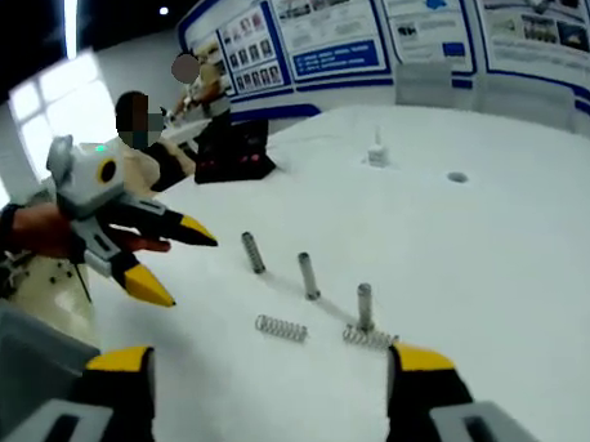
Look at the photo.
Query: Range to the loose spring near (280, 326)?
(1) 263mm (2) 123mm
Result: (1) 263mm
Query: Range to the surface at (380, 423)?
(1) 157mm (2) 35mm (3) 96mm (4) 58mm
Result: (1) 157mm
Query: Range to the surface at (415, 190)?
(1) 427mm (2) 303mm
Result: (1) 427mm
